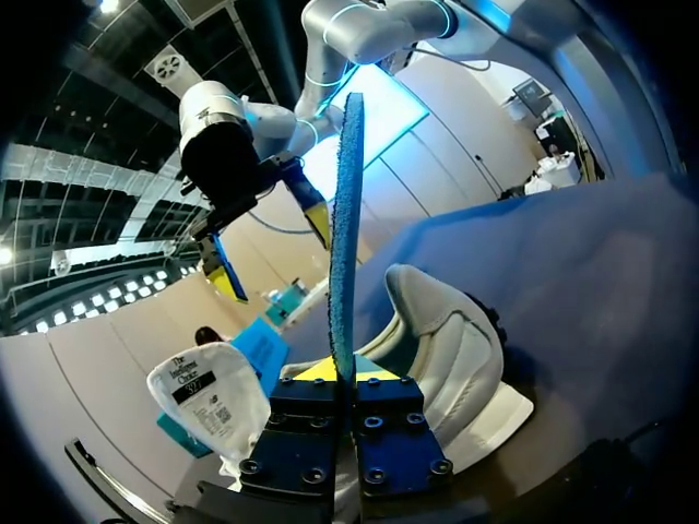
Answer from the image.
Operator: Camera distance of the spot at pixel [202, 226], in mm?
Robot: ~197 mm
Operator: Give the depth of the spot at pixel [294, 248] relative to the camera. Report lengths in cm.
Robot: ~233 cm
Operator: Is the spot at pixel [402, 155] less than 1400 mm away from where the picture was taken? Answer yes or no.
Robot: No
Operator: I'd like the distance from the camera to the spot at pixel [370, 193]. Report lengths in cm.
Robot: ~211 cm
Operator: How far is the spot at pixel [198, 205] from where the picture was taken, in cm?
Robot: ~550 cm
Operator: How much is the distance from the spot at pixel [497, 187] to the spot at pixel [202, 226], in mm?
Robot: ~2635 mm
